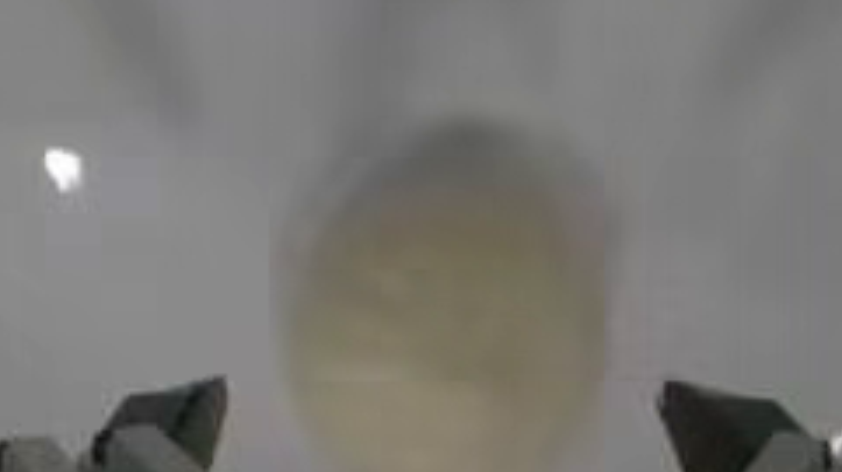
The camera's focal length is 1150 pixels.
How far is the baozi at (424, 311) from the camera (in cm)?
31.1
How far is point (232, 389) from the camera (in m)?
0.301
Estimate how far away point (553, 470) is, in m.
0.316
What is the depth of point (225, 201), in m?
0.294
